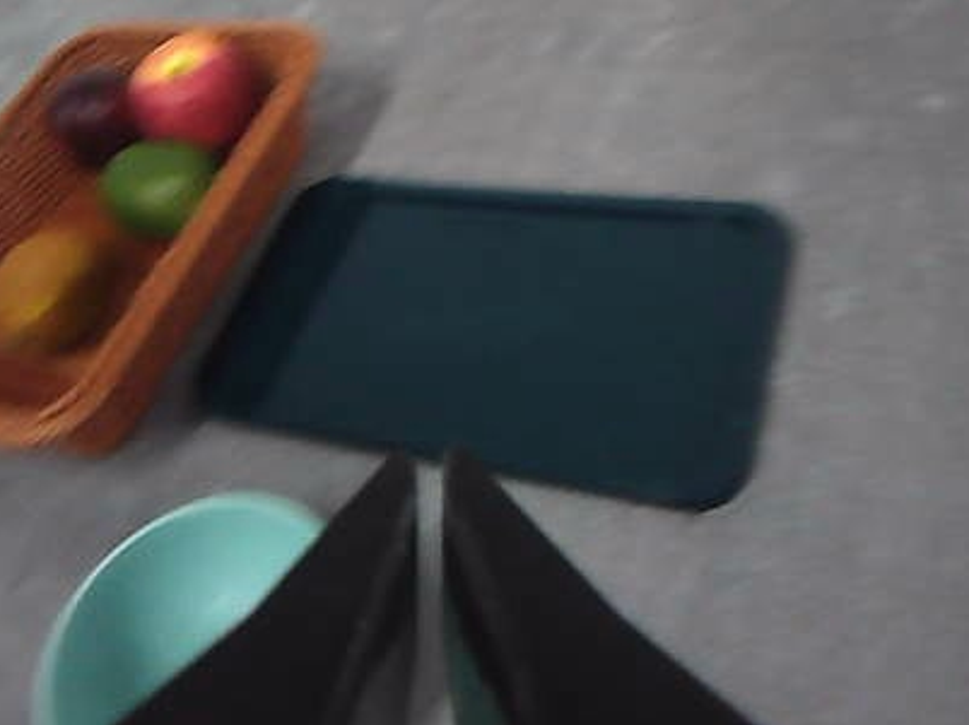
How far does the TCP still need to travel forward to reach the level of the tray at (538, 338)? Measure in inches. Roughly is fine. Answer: 13 in.
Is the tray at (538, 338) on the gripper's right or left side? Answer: Right.
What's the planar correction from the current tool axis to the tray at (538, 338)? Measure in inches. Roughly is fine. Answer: Right by 2 in, down by 6 in.
